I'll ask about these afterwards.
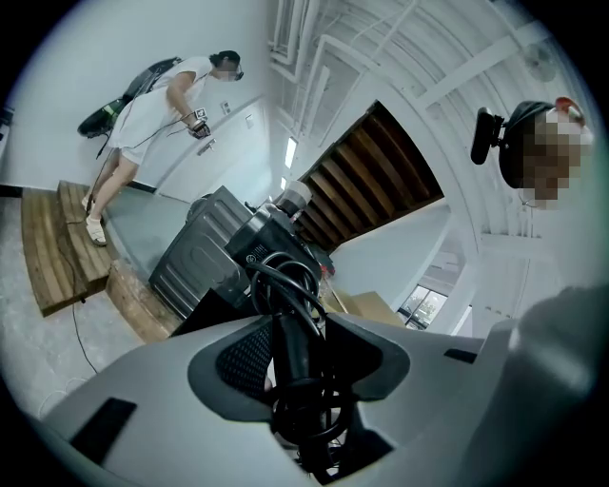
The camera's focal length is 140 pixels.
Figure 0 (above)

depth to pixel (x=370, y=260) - 5.8 ft
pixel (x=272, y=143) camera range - 9.7 ft
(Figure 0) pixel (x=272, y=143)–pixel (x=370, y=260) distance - 10.7 ft
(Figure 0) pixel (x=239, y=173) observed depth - 9.7 ft
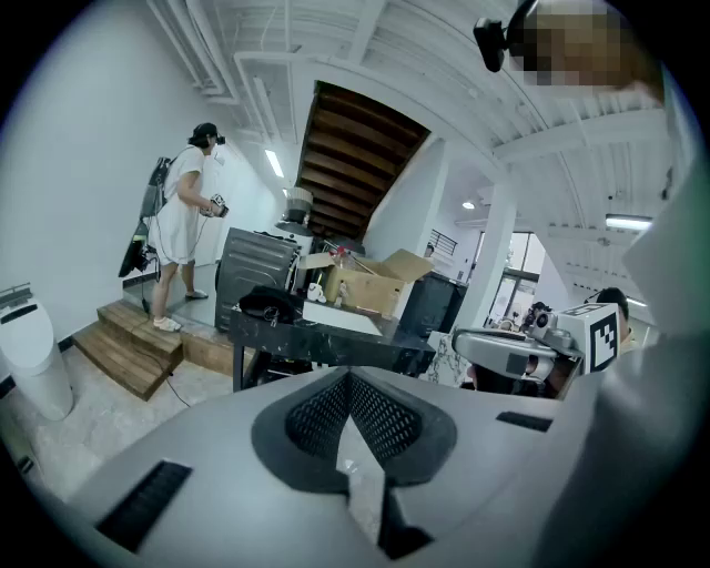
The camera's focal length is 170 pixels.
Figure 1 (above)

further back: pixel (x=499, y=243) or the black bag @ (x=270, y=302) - pixel (x=499, y=243)
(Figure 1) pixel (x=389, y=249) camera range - 6.5 ft
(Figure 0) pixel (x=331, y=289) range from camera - 3.7 ft
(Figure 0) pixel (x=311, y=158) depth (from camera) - 8.9 ft
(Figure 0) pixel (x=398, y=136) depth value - 3.8 ft
